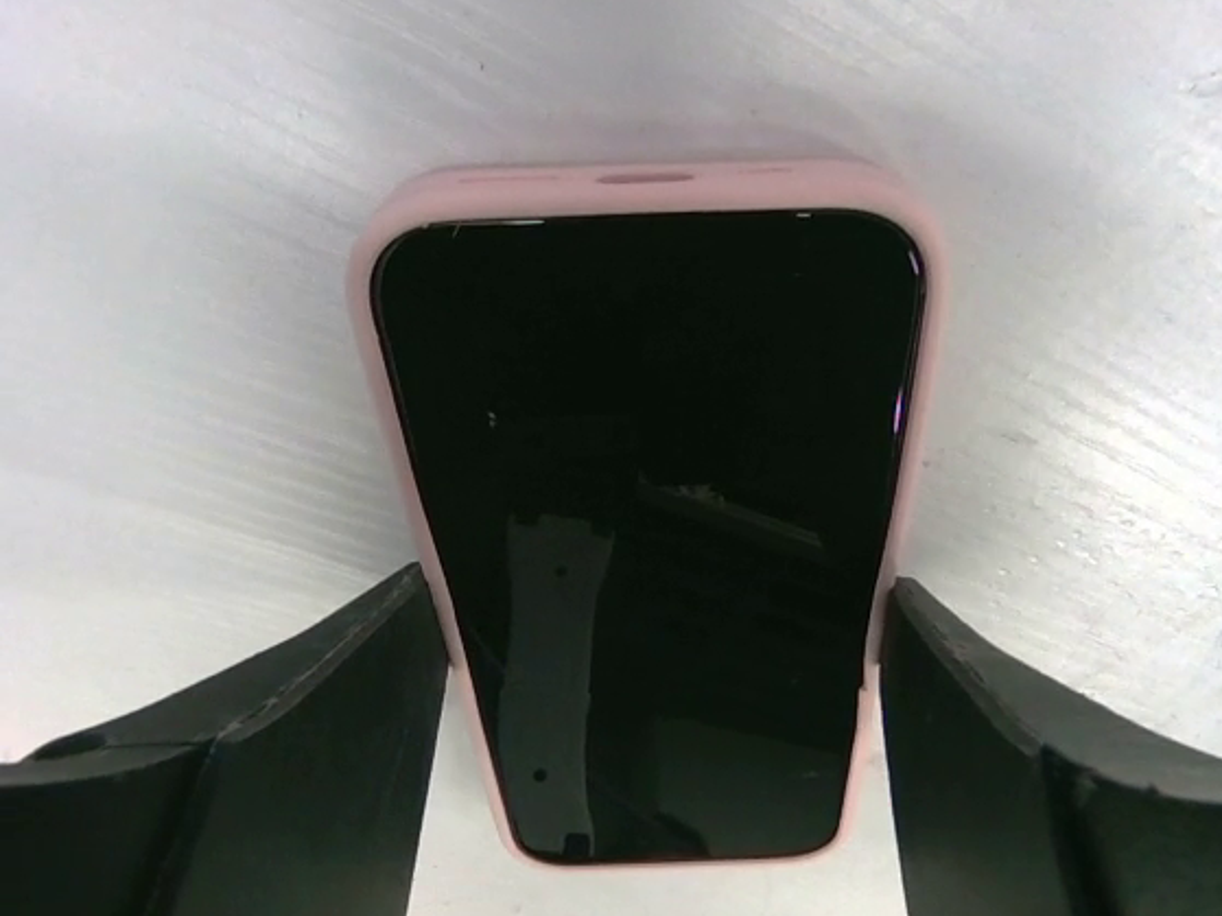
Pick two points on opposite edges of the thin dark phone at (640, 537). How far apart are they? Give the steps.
Real size: about 6.9 cm
Opposite edges: (437, 544), (889, 530)
Size in the image = sqrt((889 - 437)^2 + (544 - 530)^2) = 452 px
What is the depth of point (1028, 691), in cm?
9.3
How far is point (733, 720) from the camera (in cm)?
15.7
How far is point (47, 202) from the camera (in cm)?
11.0
